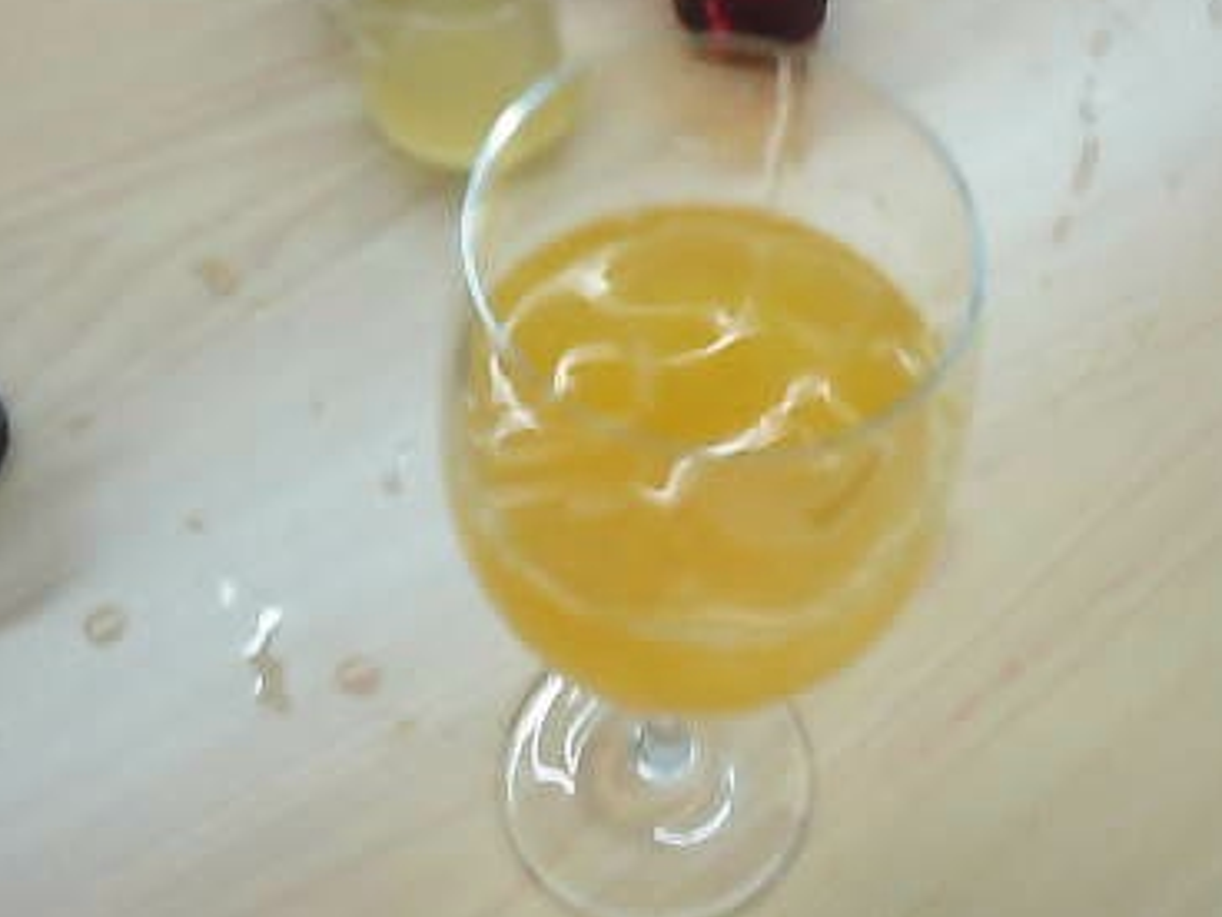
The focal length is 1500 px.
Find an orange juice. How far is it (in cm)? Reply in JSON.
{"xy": [692, 473], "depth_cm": 18.9}
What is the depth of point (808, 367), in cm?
22.0
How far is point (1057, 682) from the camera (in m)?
0.377
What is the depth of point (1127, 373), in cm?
42.4
